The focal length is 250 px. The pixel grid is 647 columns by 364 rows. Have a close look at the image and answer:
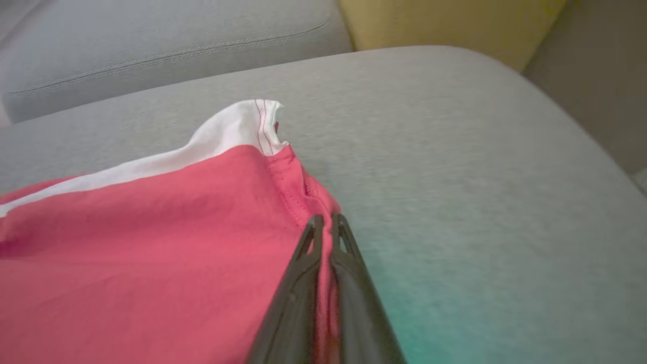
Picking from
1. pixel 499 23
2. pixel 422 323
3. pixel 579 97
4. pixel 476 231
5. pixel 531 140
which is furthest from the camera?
pixel 579 97

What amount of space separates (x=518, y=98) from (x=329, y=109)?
6.01 inches

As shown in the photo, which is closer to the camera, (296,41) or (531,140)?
(531,140)

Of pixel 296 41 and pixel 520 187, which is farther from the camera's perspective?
pixel 296 41

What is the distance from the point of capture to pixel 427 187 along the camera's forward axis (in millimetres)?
148

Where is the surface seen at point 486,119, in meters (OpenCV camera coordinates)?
(0.118, -0.061, 0.179)

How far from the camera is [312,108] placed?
0.635ft

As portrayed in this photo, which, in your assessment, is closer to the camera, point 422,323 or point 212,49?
point 422,323

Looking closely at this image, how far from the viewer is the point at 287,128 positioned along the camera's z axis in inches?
7.17

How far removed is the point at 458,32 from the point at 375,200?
34.0cm

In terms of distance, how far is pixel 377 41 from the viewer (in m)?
0.370

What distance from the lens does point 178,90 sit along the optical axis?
228 millimetres

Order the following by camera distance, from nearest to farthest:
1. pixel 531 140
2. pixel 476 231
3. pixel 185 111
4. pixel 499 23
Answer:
pixel 476 231, pixel 531 140, pixel 185 111, pixel 499 23

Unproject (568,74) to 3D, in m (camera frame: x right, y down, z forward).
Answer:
(0.412, -0.216, 0.398)

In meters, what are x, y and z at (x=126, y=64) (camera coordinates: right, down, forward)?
(-0.273, -0.191, 0.333)

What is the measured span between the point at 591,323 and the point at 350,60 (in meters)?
0.250

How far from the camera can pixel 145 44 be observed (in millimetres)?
338

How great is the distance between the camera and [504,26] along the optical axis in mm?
335

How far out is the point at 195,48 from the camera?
1.101 ft

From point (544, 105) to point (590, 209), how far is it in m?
0.098

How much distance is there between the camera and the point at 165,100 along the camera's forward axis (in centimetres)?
21.8

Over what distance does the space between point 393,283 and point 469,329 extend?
0.038 meters

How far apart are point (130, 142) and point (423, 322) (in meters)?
0.228
